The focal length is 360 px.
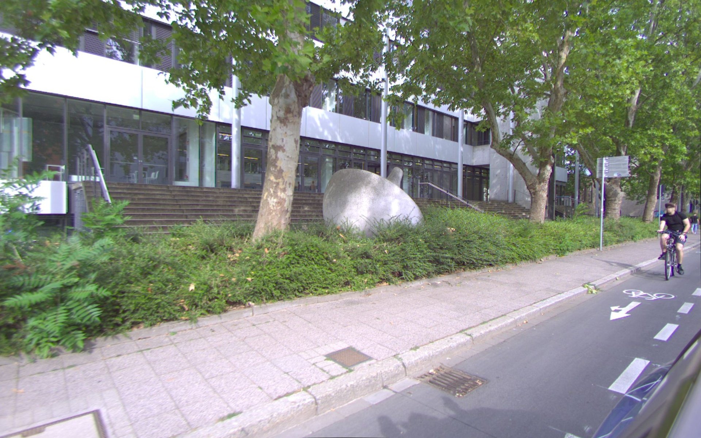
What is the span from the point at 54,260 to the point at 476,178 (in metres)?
37.5

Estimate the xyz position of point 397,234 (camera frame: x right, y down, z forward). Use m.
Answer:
(0.97, 0.35, 6.80)

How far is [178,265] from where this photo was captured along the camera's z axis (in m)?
4.72

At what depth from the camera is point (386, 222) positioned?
7.22 meters

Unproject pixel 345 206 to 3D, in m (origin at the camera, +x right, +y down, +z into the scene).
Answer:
(-0.01, -0.18, 7.63)

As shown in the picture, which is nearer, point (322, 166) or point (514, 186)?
point (322, 166)

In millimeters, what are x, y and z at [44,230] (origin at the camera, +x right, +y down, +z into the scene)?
(-3780, 189, 4549)

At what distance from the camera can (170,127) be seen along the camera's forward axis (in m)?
20.0

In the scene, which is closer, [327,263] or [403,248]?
[327,263]

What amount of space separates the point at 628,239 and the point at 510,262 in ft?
41.4

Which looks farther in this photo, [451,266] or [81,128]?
[81,128]

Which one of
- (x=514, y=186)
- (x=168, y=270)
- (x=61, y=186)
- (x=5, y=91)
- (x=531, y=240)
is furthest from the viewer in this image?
(x=514, y=186)

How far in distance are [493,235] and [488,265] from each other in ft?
2.38

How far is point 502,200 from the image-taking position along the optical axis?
27.3 meters

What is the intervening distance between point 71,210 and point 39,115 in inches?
363

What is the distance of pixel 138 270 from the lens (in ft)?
13.0

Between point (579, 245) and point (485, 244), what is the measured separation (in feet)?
21.4

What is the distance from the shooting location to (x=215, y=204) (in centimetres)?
1185

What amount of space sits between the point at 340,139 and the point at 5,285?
65.3ft

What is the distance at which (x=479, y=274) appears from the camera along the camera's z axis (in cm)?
791

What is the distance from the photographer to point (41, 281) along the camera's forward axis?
11.1 ft

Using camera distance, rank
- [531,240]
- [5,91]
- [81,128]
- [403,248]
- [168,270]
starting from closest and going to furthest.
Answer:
[168,270] → [5,91] → [403,248] → [531,240] → [81,128]

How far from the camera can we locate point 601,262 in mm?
10239
